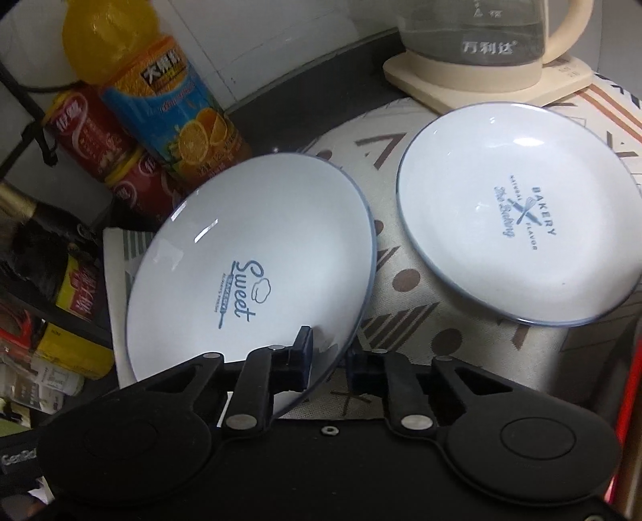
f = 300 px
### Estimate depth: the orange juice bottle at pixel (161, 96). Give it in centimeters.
17.5 cm

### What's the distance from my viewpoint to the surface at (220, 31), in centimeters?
21.8 cm

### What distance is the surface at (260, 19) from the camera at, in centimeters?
22.4 cm

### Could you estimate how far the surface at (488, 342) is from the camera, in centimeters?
14.0 cm

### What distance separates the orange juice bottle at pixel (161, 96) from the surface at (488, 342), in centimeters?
27.5 cm

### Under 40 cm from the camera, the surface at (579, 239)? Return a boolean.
True

